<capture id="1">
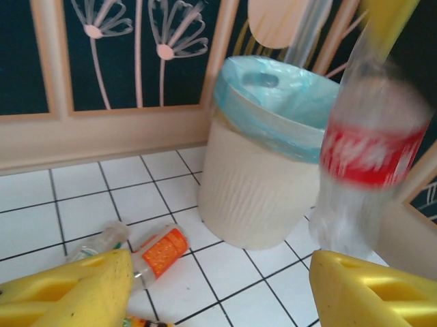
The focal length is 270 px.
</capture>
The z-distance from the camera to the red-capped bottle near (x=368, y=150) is 16.2 centimeters.
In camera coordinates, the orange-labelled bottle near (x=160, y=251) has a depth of 42.7 centimeters.
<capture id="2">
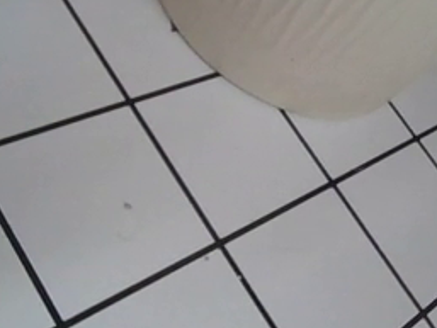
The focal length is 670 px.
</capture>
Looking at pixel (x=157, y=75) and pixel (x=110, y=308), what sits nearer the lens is pixel (x=110, y=308).
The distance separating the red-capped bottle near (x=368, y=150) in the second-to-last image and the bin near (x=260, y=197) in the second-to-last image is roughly 27.8 centimeters.
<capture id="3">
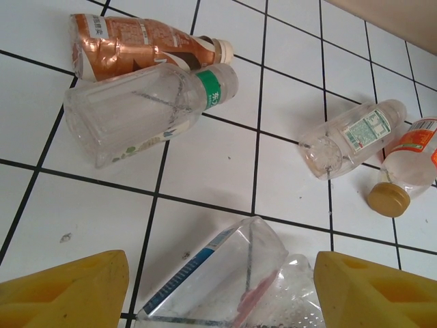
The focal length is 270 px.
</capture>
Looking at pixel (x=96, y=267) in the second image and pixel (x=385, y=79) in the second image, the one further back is pixel (x=385, y=79) in the second image.
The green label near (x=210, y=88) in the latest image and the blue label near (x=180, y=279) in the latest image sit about 17.0 centimeters from each other.
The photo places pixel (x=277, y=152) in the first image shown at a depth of 36.7 centimeters.
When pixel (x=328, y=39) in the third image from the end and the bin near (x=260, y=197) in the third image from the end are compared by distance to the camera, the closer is the bin near (x=260, y=197) in the third image from the end.
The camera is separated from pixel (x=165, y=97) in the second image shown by 41.7 centimeters.
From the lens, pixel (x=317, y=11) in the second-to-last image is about 37.2 centimeters away.
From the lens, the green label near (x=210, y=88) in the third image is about 25.9 centimeters away.
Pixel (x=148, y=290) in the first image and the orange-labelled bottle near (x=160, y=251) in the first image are 6.8 centimeters apart.
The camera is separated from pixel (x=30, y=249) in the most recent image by 20.2 centimeters.
